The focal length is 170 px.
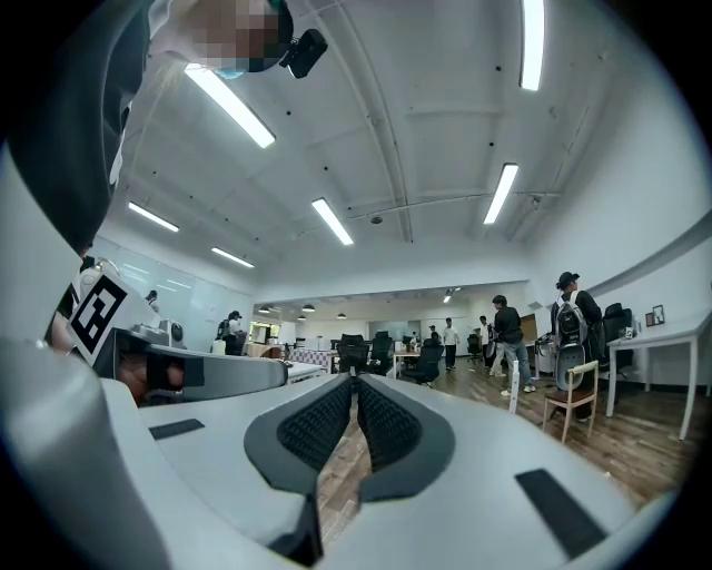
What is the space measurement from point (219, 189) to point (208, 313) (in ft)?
10.788

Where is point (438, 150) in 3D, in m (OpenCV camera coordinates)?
(1.197, -2.006, 1.874)

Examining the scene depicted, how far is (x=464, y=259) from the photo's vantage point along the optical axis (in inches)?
136.55

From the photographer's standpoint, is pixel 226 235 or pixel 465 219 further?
pixel 226 235

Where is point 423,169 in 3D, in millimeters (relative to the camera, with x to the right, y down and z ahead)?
(1068, -1902, 2238)

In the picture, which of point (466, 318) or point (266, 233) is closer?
point (266, 233)

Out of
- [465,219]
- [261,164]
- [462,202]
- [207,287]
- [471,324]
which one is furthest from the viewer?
[471,324]

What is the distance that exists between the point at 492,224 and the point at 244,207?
18.566 ft

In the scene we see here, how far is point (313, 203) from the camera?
2177 millimetres

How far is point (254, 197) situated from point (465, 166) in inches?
158.22

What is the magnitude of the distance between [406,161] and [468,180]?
3.887ft

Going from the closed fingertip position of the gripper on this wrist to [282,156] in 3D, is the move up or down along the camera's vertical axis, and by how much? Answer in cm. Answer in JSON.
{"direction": "up", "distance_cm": 220.0}

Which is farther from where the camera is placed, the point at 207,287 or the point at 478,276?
the point at 207,287

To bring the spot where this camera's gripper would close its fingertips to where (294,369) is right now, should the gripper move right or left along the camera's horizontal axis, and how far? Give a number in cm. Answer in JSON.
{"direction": "left", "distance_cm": 53.0}

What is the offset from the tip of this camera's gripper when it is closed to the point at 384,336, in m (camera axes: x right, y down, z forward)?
(0.622, 1.020, 3.486)

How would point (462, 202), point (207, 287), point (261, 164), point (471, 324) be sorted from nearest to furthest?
point (261, 164) < point (462, 202) < point (207, 287) < point (471, 324)

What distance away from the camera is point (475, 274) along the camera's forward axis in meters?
3.292

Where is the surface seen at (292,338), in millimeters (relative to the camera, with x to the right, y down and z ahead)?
(-554, 434, 1346)

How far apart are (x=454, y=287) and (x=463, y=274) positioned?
0.367 metres

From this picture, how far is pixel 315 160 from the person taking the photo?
89.98 inches

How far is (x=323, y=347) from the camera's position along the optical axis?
3192 millimetres

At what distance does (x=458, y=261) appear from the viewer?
3.510m

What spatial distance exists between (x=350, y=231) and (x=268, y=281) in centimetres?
341.9

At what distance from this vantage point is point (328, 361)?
283.8 cm

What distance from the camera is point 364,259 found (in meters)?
4.354

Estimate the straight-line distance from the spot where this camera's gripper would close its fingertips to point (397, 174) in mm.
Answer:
3137

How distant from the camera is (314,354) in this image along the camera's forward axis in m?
2.936
